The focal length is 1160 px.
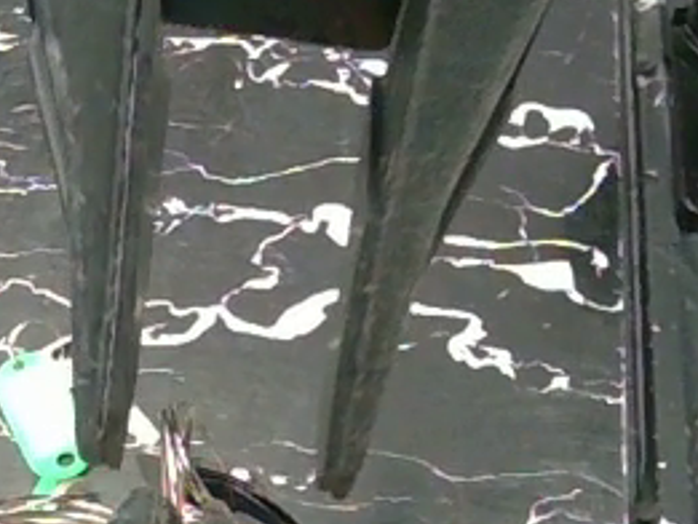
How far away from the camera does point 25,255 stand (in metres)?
0.41

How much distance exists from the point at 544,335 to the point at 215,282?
0.11m

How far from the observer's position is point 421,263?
147 millimetres

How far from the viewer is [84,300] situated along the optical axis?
0.14 metres

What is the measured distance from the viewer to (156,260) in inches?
16.05

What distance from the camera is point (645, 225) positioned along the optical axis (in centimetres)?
43.2

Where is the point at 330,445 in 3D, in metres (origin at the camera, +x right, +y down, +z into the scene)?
(-0.003, 0.025, 0.155)

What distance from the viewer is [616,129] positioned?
0.46 meters

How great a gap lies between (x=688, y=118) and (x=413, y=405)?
0.17 meters

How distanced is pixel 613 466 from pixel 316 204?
142 millimetres

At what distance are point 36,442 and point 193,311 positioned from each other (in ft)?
0.24

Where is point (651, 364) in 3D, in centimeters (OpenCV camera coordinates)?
(9.7, 3.5, 39.2)

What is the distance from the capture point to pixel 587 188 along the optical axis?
0.44 m

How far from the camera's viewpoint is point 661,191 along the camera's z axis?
44.4 centimetres

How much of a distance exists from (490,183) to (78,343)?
0.31m

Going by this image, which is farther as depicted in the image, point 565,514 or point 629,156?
point 629,156

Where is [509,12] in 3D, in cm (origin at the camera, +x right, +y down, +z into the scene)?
(1.8, -2.8, 14.0)

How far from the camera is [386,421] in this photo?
1.205ft

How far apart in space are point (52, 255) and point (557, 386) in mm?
179
